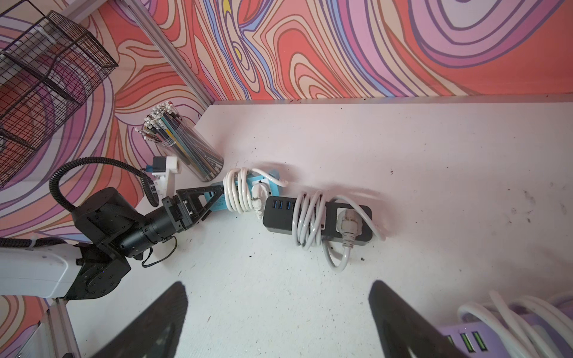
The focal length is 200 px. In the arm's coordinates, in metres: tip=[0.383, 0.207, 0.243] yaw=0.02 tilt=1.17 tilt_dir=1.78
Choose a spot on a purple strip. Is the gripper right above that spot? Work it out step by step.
Purple strip: pixel (496, 337)
Spot straight below the gripper: (345, 328)
Gap right in the picture ≈ 0.129 m
Gap up in the picture ≈ -0.012 m
Picture right, in the arm's axes = (cos(yaw), sin(yaw)) = (cos(0.02), sin(0.02)) = (1.000, 0.020)
Picture up, in the arm's axes = (-sin(yaw), cos(yaw)) = (-0.020, 1.000)
Move = gap right * picture right + gap up * picture up = 0.129 * (1.000, 0.020) + (-0.012) * (-0.020, 1.000) = (0.129, -0.009) m
New position = tip + move = (0.383, 0.207) + (0.129, -0.009) = (0.512, 0.198) m
Distance to move = sqrt(0.129^2 + (-0.009)^2) = 0.129 m
Lined up (within 0.02 m)? 0.129 >= 0.02, so no
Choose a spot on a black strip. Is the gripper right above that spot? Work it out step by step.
Black strip: pixel (279, 214)
Spot straight below the gripper: (345, 328)
Gap right in the picture ≈ -0.064 m
Gap up in the picture ≈ 0.133 m
Picture right, in the arm's axes = (cos(yaw), sin(yaw)) = (cos(0.02), sin(0.02)) = (1.000, 0.020)
Picture up, in the arm's axes = (-sin(yaw), cos(yaw)) = (-0.020, 1.000)
Move = gap right * picture right + gap up * picture up = -0.064 * (1.000, 0.020) + 0.133 * (-0.020, 1.000) = (-0.067, 0.132) m
New position = tip + move = (0.383, 0.207) + (-0.067, 0.132) = (0.316, 0.339) m
Distance to move = sqrt((-0.067)^2 + 0.132^2) = 0.148 m
Lined up (within 0.02 m)? 0.148 >= 0.02, so no
